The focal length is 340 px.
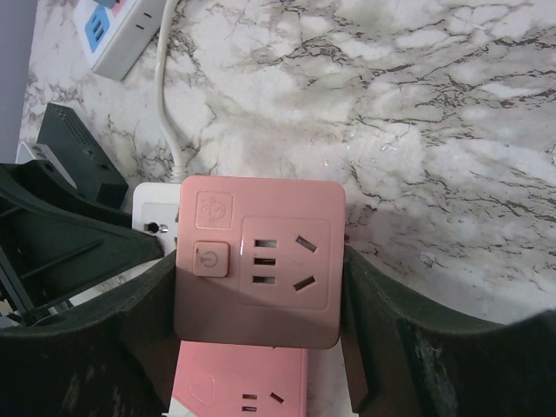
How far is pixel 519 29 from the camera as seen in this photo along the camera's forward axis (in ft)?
0.480

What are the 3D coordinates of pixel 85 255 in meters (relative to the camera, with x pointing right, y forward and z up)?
(-0.125, 0.216, -0.029)

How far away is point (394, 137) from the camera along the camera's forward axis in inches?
6.99

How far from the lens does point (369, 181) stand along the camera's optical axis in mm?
185

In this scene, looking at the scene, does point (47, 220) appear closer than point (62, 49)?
Yes

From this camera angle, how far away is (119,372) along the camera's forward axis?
0.078m

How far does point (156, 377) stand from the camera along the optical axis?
0.333 ft

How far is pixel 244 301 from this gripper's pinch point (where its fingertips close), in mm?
35

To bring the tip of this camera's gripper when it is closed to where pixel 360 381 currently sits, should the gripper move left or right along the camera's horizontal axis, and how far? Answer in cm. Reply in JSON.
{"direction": "right", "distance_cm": 3.2}

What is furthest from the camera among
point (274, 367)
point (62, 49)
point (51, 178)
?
point (62, 49)

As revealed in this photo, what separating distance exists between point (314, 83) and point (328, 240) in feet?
0.410

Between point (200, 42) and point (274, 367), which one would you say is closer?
point (274, 367)

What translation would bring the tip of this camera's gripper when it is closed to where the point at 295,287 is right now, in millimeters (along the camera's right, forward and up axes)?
(11, -33, -7)

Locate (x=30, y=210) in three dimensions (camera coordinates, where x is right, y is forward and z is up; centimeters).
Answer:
(-15.2, 20.4, 0.0)

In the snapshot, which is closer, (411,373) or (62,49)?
(411,373)

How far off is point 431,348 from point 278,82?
0.645 ft

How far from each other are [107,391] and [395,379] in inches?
2.52

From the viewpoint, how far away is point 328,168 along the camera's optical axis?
0.655 ft

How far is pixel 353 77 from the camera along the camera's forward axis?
0.191 meters

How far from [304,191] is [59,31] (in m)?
0.467

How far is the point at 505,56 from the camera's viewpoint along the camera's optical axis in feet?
0.490

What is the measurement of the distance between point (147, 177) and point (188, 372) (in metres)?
0.185

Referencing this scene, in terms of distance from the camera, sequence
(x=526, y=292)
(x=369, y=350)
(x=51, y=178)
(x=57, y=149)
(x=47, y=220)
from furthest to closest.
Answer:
(x=57, y=149) → (x=51, y=178) → (x=47, y=220) → (x=526, y=292) → (x=369, y=350)

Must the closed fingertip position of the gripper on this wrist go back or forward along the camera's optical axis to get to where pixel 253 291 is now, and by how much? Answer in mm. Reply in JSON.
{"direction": "back", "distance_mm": 32}

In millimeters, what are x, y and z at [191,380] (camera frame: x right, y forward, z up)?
(-47, 179, -90)

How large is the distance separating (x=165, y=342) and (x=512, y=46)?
7.27 inches

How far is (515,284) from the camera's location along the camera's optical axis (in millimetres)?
146
